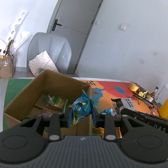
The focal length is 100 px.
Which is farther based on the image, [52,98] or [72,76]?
[72,76]

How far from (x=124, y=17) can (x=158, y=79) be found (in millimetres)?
1066

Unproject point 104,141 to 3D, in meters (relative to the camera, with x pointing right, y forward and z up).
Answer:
(0.014, 0.054, -0.038)

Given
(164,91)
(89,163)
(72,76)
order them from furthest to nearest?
(72,76), (164,91), (89,163)

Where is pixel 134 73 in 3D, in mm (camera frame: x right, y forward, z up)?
(642, 1105, 134)

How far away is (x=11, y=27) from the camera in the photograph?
103.1 cm

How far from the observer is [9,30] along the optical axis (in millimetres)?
1048

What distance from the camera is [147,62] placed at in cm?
94.1

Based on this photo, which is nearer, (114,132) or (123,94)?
(114,132)

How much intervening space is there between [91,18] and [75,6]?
44.5 centimetres

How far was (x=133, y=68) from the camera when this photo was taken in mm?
1119

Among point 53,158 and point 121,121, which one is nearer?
point 53,158

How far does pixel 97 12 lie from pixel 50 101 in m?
2.146

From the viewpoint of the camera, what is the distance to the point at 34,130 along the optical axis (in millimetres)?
62

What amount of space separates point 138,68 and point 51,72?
1102 mm

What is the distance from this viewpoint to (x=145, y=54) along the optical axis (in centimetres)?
96.3

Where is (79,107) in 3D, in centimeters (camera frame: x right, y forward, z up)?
(-0.6, 14.1, -3.5)

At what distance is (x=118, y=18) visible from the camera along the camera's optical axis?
4.106 ft

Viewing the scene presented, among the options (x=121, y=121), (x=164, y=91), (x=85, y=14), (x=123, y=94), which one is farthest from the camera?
(x=85, y=14)

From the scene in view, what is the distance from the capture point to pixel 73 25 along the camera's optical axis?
5.418 ft

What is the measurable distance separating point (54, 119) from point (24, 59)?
6.202 ft

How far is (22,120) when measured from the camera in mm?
190

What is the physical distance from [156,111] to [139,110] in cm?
25.1
